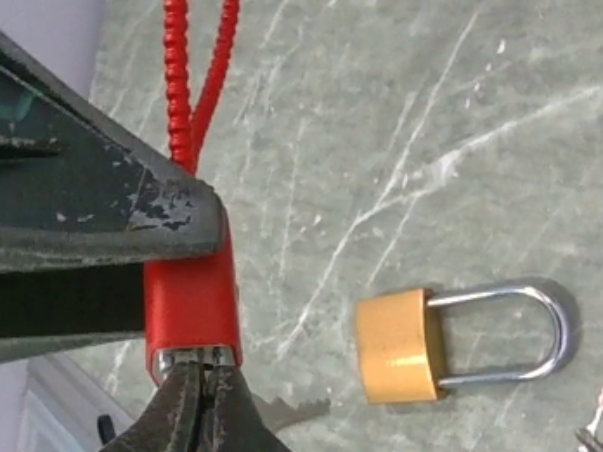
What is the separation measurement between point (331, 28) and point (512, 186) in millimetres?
158

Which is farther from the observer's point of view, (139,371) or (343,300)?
(139,371)

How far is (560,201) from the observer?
35.1 centimetres

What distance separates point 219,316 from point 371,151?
0.993ft

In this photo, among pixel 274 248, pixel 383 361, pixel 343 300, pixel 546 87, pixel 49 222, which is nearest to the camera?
pixel 49 222

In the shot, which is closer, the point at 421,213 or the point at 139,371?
the point at 421,213

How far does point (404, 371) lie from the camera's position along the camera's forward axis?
38.7 cm

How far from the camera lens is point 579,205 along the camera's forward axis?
0.34 meters

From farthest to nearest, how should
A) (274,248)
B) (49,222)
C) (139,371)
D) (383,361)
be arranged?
(139,371)
(274,248)
(383,361)
(49,222)

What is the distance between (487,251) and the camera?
37.6cm

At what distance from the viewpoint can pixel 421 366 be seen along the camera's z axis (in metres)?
0.38

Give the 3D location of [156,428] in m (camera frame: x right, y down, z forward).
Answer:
(-0.020, 0.028, 0.102)

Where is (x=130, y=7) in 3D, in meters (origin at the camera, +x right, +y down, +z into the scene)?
(-0.143, -0.180, 0.629)

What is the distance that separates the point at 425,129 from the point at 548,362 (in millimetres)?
138

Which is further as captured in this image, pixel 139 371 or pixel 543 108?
pixel 139 371

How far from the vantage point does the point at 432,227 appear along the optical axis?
0.40m

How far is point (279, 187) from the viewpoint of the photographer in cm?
48.7

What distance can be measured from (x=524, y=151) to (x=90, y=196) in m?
0.27

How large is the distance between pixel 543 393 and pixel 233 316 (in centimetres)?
24.9

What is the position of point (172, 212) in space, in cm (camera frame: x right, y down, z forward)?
(-2.5, -0.2, 14.2)

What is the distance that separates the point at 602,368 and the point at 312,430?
0.607 feet

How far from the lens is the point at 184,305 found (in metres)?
0.14

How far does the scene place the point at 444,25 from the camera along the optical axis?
0.40 metres
